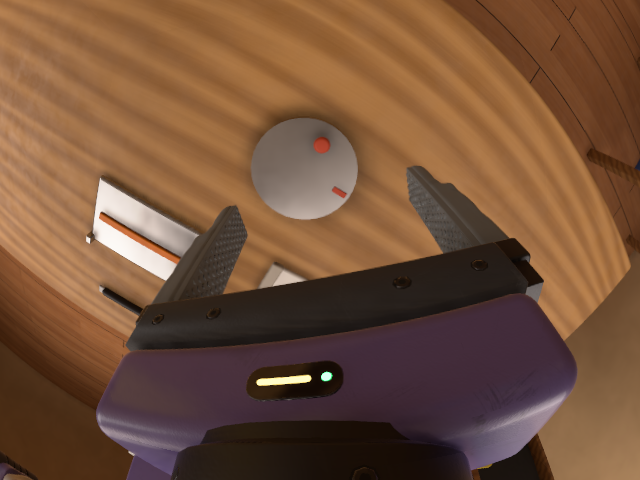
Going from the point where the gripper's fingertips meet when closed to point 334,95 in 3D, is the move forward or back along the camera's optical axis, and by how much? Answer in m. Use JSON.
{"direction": "forward", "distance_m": 0.156}

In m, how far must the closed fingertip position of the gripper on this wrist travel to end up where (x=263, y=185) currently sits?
0.216

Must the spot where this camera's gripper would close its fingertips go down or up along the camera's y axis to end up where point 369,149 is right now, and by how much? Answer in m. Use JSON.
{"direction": "up", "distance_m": 0.098}

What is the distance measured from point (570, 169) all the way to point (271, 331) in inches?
22.28

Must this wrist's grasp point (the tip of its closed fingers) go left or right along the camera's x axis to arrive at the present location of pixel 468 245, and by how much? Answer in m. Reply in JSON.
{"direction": "right", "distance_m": 0.050}

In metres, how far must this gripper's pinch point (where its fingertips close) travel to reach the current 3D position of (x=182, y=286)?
0.103

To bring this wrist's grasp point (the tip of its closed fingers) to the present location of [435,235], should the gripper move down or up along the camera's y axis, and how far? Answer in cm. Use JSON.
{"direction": "down", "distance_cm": 2.2}

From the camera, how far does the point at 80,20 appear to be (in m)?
0.251

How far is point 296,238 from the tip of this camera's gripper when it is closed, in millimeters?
265

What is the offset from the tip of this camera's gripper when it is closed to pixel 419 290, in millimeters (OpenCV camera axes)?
(21, 36, -120)

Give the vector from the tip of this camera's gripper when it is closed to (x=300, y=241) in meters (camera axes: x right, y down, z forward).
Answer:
(-0.032, 0.027, 0.264)

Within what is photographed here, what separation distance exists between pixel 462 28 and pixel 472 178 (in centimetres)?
22.1

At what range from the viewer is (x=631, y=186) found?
1115 mm

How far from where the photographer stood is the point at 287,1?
275mm

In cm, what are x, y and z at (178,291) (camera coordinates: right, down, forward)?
(-5.8, 2.1, 10.9)

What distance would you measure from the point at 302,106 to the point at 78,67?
1.255 ft

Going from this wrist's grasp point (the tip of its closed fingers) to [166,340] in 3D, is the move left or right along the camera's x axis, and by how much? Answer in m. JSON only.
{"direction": "left", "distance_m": 0.043}

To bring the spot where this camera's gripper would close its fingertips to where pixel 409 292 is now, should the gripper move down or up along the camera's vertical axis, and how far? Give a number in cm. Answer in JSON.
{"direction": "down", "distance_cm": 3.6}

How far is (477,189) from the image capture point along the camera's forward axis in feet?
1.308

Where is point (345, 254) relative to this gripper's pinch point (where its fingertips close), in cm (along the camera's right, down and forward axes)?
(3.9, 4.7, 27.5)
